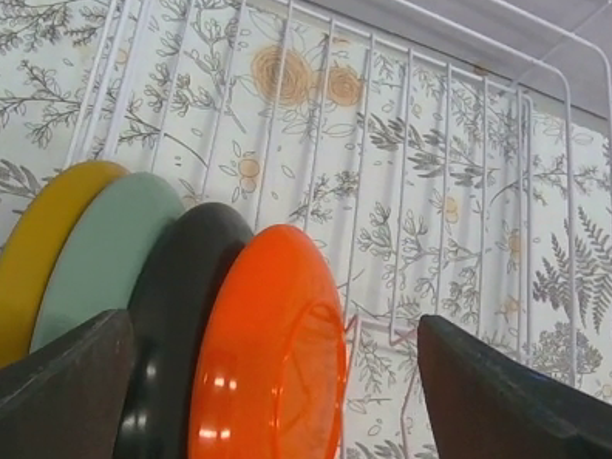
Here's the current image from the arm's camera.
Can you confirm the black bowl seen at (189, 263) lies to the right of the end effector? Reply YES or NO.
NO
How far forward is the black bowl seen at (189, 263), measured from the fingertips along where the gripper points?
Approximately 2.0 inches.
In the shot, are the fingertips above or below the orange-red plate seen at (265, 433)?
In the shot, the fingertips are above the orange-red plate seen at (265, 433).
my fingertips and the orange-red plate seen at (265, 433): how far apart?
2.7 inches from the fingertips.
